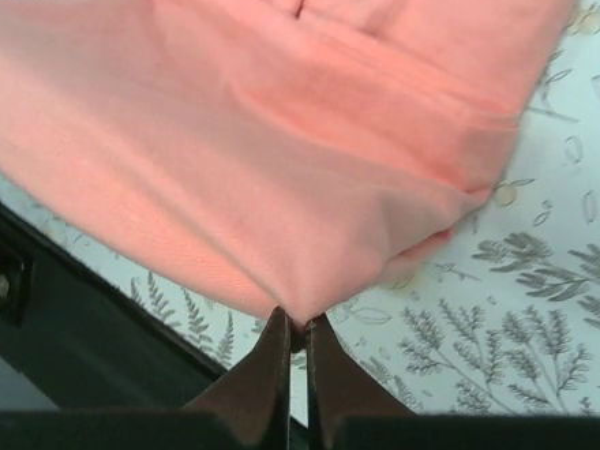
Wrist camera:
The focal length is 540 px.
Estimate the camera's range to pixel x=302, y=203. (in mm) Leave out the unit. 148
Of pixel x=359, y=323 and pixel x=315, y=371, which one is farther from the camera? pixel x=359, y=323
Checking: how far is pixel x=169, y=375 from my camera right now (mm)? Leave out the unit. 370
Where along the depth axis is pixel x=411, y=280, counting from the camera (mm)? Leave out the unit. 267
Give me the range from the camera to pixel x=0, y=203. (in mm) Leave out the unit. 463
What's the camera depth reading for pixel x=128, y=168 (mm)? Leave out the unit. 158
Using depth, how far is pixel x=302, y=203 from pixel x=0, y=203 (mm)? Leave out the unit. 407
